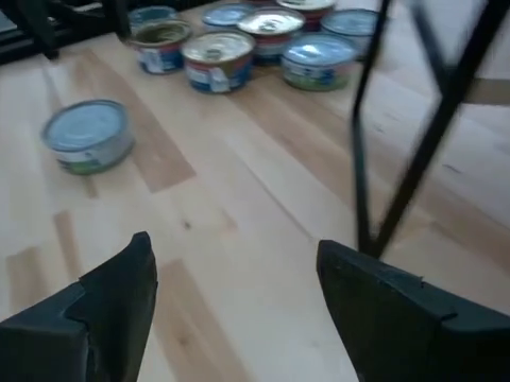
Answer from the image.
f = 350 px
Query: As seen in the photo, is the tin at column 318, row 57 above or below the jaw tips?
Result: Above
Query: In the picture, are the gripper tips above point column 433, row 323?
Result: Yes
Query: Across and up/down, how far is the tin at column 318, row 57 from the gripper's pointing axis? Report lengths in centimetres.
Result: Right: 11.1cm and up: 6.1cm
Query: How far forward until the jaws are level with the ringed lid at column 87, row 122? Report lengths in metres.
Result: Approximately 0.251m
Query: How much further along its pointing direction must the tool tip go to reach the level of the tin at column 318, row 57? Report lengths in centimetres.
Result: Approximately 32.0cm
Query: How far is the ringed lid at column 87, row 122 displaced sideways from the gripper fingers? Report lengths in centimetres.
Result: Left: 13.4cm
